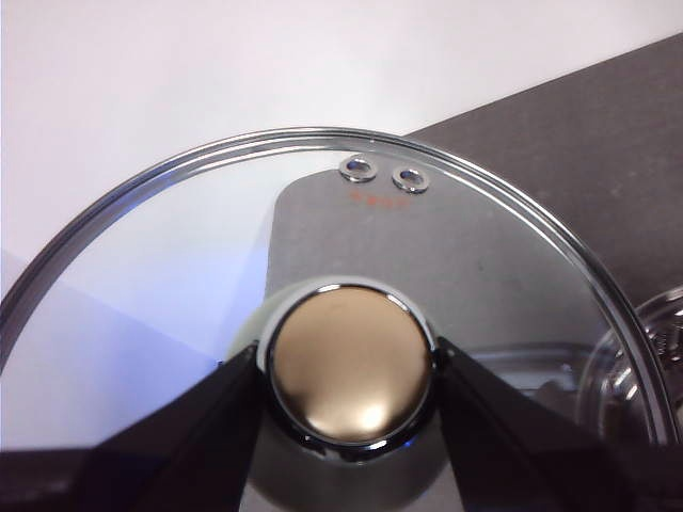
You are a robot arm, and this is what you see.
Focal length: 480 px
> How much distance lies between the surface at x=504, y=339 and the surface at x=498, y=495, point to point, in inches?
4.1 in
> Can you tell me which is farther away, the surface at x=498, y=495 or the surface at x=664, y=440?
the surface at x=664, y=440
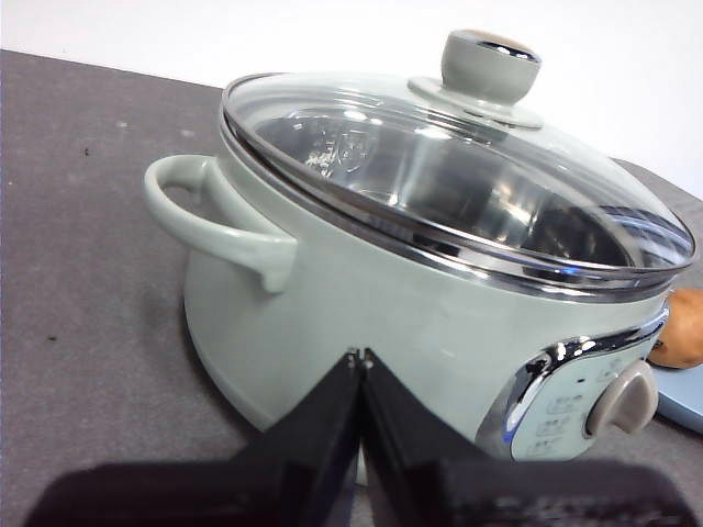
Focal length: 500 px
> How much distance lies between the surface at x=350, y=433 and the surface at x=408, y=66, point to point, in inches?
30.5 in
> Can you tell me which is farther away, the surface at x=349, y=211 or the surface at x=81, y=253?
the surface at x=81, y=253
